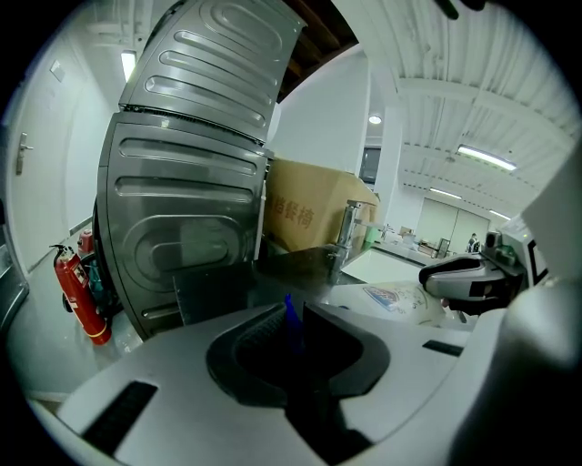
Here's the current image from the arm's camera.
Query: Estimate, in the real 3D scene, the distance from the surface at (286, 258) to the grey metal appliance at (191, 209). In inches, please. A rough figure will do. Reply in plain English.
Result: The actual distance between the surface at (286, 258) and the grey metal appliance at (191, 209) is close to 12 in.
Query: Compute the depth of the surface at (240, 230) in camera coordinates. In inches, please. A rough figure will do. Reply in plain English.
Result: The range from the camera to the surface at (240, 230) is 19 in.
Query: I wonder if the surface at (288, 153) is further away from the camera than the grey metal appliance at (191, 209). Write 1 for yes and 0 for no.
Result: 1
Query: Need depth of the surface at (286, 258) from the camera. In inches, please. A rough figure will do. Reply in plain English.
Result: In this image, the depth of the surface at (286, 258) is roughly 12 in.
